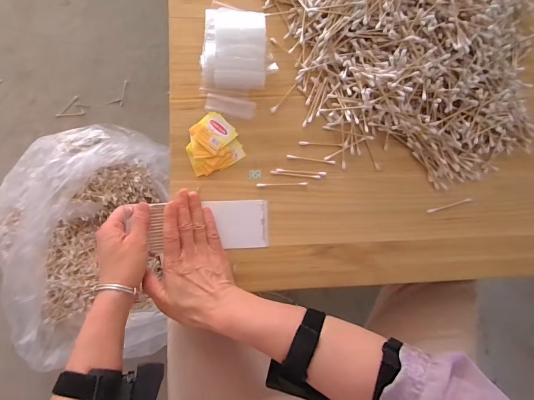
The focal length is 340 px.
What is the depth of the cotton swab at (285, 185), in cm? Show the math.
Opposite edges: (255, 185), (308, 184)
Actual size ≈ 6.9 cm
Size in the image = √((308 - 255)² + (185 - 184)²) = 53 px
Distance = focal length · actual size / size in the image = 340 · 6.9 / 53 = 44.3 cm
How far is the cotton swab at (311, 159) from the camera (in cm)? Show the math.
Opposite edges: (286, 156), (335, 162)
Actual size ≈ 6.7 cm
Size in the image = √((335 - 286)² + (162 - 156)²) = 49 px
Distance = focal length · actual size / size in the image = 340 · 6.7 / 49 = 46.5 cm
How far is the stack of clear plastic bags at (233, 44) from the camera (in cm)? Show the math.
Opposite edges: (233, 8), (233, 91)
Actual size ≈ 10.9 cm
Size in the image = 91 - 8 = 83 px
Distance = focal length · actual size / size in the image = 340 · 10.9 / 83 = 44.7 cm
